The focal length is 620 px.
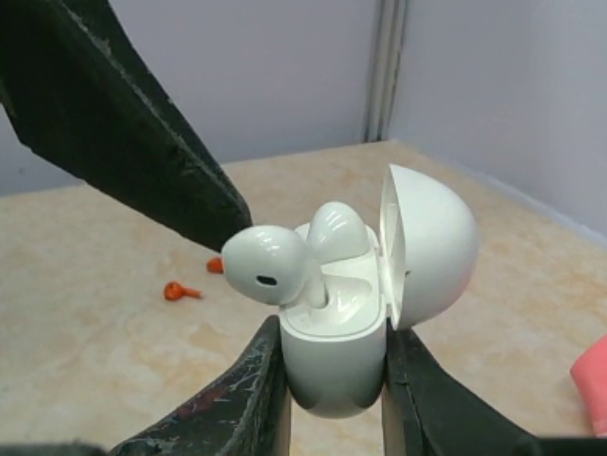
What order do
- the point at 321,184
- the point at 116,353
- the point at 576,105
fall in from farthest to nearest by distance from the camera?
the point at 321,184 → the point at 576,105 → the point at 116,353

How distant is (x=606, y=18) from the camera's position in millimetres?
634

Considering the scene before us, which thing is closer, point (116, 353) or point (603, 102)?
point (116, 353)

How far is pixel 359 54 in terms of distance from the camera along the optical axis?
928 millimetres

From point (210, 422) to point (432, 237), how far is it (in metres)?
0.052

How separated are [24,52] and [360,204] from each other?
0.616 m

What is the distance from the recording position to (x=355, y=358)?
111 mm

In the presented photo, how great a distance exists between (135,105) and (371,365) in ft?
0.214

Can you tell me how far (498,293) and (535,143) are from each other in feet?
0.875

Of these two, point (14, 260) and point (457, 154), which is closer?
point (14, 260)

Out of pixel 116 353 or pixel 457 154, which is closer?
pixel 116 353

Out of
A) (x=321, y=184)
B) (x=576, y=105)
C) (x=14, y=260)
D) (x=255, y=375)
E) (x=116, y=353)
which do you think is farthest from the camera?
(x=321, y=184)

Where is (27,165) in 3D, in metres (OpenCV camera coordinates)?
(-0.322, -0.073, 0.753)

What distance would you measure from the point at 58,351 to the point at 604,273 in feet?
1.726

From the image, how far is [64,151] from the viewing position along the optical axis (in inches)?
5.62

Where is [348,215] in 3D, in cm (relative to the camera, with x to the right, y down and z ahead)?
(1.0, -0.3, 13.4)

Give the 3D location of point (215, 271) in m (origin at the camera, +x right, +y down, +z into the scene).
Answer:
(-0.080, 0.041, 0.576)

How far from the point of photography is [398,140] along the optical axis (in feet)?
3.197

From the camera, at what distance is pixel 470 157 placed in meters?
0.854

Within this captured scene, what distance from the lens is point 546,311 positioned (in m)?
0.554

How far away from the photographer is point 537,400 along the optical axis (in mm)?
444

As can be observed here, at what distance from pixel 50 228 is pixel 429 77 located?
0.553m

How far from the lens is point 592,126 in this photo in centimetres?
67.5
